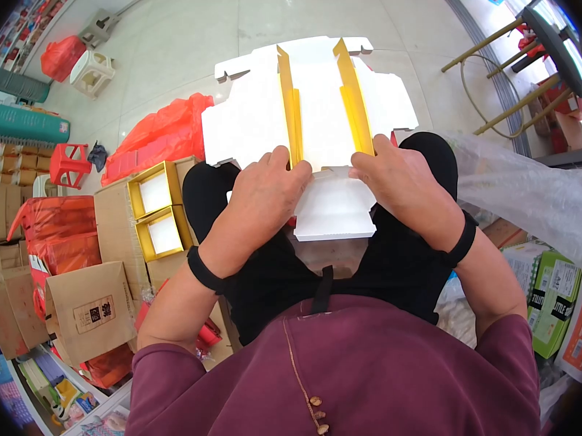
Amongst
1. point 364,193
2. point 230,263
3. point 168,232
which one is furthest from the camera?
point 168,232

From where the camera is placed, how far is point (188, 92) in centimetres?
83.2

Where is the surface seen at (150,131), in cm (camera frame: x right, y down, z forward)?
(-61.8, -38.1, 79.1)

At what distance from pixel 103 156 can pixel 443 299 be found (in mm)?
1702

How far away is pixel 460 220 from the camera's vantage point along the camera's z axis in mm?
197

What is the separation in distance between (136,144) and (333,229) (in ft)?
3.043

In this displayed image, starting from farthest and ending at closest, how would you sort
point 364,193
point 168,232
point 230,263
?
point 168,232
point 364,193
point 230,263

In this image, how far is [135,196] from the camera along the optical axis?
22.46 inches

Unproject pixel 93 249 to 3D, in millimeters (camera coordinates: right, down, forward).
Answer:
(-760, 125, 607)

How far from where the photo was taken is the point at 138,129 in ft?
2.737

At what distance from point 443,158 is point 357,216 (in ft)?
1.110

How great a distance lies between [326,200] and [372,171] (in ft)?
0.367

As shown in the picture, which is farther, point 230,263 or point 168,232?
point 168,232

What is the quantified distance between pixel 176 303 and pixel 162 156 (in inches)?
21.14

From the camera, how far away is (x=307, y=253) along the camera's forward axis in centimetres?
83.9

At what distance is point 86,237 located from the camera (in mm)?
586

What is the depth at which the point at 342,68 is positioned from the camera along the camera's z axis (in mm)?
304

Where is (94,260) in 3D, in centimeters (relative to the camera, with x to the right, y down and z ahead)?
(-75.6, 16.6, 60.2)

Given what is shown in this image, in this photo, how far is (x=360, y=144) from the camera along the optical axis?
328mm

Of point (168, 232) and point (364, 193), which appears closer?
point (364, 193)

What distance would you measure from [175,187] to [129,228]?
0.282 m

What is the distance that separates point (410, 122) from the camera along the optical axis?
0.323 m
